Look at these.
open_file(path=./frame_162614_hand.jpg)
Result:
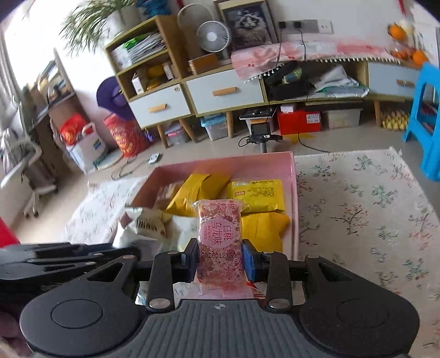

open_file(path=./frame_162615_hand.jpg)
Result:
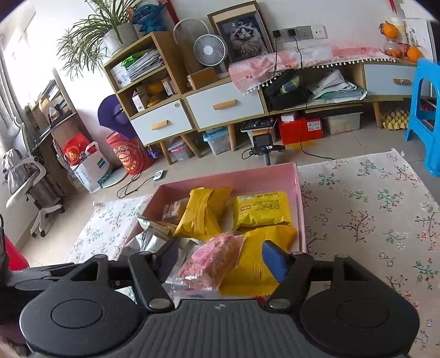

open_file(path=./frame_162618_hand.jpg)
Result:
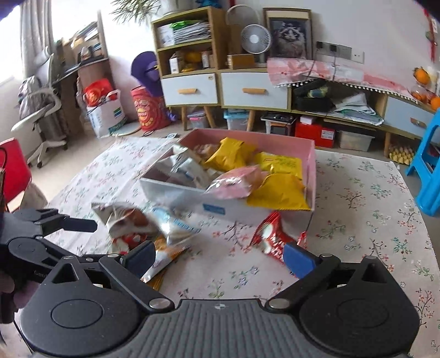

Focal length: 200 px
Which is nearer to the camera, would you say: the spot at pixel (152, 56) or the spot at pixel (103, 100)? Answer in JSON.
{"answer": "spot at pixel (152, 56)"}
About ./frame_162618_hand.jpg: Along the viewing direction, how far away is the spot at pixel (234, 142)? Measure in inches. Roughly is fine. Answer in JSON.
{"answer_in": 14}
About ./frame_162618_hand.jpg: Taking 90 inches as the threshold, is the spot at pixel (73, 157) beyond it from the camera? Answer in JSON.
{"answer": false}
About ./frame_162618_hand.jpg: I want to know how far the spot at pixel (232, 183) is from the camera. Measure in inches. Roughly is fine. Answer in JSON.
{"answer_in": 9}
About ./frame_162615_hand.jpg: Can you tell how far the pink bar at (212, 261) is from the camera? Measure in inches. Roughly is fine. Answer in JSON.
{"answer_in": 7}
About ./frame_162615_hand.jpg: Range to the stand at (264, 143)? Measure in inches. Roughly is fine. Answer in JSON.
{"answer_in": 34}
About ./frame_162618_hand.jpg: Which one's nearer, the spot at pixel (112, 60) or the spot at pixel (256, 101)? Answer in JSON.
{"answer": "spot at pixel (256, 101)"}
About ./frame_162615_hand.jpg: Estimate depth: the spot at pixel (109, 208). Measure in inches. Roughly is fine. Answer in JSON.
{"answer_in": 20}
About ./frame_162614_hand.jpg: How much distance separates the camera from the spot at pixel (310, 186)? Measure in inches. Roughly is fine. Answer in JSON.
{"answer_in": 11}
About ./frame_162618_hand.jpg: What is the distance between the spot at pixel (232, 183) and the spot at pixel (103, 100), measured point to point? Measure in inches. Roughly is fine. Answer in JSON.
{"answer_in": 65}
